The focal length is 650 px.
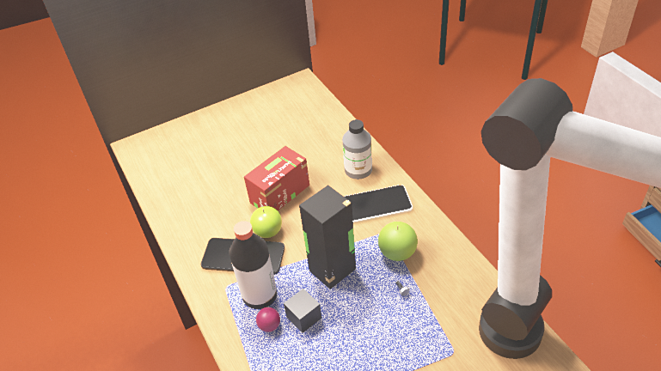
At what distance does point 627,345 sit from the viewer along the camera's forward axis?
1.978 metres

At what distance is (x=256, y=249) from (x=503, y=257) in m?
0.402

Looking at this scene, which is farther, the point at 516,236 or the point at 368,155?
the point at 368,155

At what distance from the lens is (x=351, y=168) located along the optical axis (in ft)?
4.554

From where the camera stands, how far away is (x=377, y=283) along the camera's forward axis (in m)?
1.214

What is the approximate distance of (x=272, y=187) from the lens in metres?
1.306

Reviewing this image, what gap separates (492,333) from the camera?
3.570 feet

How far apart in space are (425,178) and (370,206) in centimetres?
122.2

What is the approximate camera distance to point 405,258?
122.1 centimetres

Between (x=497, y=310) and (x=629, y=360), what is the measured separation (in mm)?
1159

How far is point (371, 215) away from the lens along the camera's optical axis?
52.03 inches

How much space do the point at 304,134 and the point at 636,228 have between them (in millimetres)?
1335

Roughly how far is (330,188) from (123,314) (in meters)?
1.331

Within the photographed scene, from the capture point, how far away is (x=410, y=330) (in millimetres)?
1141

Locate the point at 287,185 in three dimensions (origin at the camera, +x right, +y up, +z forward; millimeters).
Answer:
(-88, 1, 1340)

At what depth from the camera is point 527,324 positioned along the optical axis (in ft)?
3.315

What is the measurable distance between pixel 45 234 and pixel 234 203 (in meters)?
1.385

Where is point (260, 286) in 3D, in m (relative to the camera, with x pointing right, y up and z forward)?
(-0.123, -0.177, 1.145)

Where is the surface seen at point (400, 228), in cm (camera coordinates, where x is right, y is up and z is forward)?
(13.1, -8.1, 121.2)
